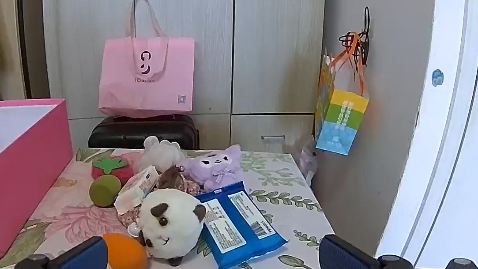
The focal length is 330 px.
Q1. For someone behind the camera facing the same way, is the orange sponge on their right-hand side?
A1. No

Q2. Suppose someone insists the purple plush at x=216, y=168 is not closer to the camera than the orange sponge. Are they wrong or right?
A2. Right

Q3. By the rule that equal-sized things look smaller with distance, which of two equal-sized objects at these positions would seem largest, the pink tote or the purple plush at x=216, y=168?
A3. The purple plush

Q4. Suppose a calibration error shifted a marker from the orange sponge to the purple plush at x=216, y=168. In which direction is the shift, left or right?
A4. Right

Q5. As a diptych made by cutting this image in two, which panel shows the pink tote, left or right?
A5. Left

